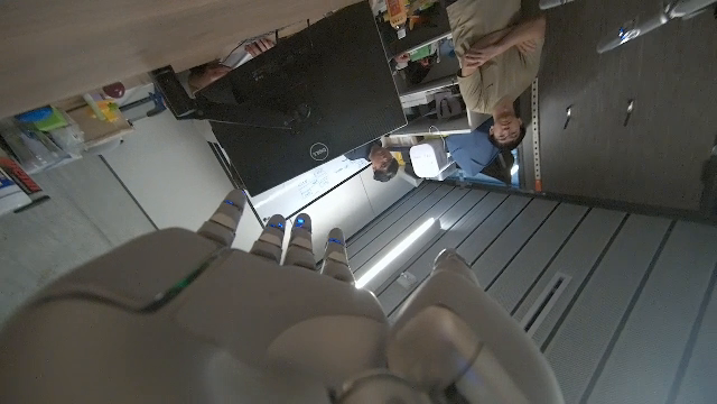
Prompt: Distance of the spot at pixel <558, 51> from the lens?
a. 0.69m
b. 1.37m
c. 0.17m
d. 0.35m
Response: b

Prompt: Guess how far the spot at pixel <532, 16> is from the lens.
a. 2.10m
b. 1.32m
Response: b

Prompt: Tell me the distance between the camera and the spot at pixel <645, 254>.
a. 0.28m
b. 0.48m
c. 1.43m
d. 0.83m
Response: c

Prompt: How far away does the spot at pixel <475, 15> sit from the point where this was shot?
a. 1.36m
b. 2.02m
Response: a

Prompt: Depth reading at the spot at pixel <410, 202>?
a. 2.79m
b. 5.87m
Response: a

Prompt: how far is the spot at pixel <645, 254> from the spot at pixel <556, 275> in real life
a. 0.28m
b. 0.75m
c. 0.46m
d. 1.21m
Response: c

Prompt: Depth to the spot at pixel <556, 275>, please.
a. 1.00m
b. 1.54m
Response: b

